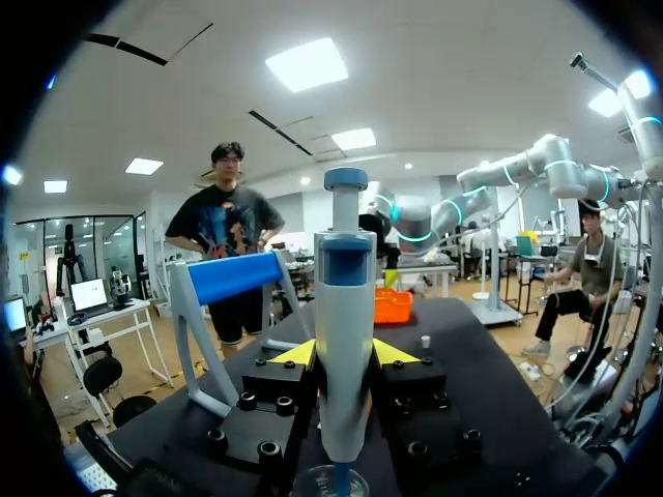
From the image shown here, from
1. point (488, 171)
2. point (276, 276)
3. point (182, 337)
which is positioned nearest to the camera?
point (182, 337)

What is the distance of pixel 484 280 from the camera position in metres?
2.999

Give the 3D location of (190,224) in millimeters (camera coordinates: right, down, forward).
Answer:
(-735, -170, 872)

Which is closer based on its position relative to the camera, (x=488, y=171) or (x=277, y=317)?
(x=488, y=171)

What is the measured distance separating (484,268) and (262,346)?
11.209ft

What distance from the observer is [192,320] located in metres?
0.251

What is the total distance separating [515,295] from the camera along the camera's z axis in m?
2.705

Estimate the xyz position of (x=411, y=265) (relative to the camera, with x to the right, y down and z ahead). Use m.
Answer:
(0.675, 0.061, 2.063)

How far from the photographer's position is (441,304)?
0.797m

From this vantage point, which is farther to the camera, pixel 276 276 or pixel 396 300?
pixel 396 300

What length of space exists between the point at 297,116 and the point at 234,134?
35.43 inches

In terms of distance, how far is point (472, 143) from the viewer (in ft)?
10.078

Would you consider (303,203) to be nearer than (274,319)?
No

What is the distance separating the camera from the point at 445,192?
16.511ft

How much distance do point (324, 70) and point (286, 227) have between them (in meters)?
5.047

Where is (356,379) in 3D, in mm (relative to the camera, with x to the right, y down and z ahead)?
(7, 56, 91)

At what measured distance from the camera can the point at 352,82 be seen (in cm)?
168.8

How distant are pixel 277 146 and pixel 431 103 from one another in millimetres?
2353

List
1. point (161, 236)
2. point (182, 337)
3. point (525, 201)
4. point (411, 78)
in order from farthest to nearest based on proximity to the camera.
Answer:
1. point (525, 201)
2. point (161, 236)
3. point (411, 78)
4. point (182, 337)

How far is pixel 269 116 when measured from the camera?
7.005 feet

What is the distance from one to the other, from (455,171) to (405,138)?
2300 millimetres

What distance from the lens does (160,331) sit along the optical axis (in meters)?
2.326

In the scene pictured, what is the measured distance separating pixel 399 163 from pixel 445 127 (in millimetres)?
1512
